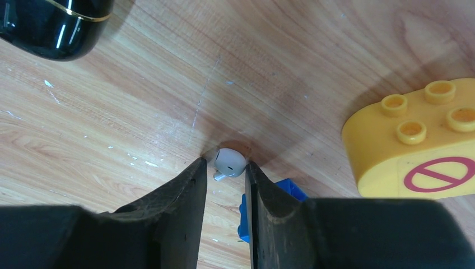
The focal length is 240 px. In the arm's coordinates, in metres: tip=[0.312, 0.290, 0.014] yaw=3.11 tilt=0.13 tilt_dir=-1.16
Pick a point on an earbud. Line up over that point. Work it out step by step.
Earbud: pixel (229, 159)
Where the gripper would land: (225, 162)
Gap right in the picture ≈ 0.004 m
Gap up in the picture ≈ 0.007 m
Picture right, in the arm's axes = (cos(yaw), sin(yaw)) = (cos(3.11), sin(3.11)) = (-1.000, 0.032)
Picture up, in the arm's axes = (-sin(yaw), cos(yaw)) = (-0.032, -1.000)
Move = gap right × picture right + gap up × picture up = 0.004 × (-1.000, 0.032) + 0.007 × (-0.032, -1.000) = (-0.004, -0.007) m
Goal = tip + move = (0.312, 0.290) + (-0.004, -0.007) = (0.308, 0.283) m
Distance to move = √((-0.004)² + (-0.007)²) = 0.008 m
Lined up before moving (within 0.02 m)? 0.008 < 0.02, so yes
